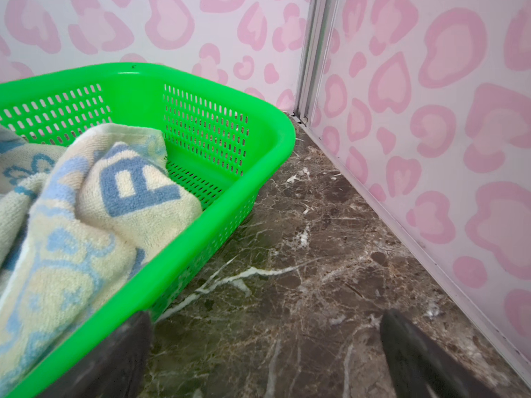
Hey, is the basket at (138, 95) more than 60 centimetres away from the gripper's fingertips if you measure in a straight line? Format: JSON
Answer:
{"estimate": false}
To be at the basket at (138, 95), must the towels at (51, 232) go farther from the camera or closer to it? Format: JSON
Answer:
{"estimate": "farther"}
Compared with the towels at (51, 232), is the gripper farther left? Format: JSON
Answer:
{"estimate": false}
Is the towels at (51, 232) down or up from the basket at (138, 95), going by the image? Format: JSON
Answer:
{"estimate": "down"}
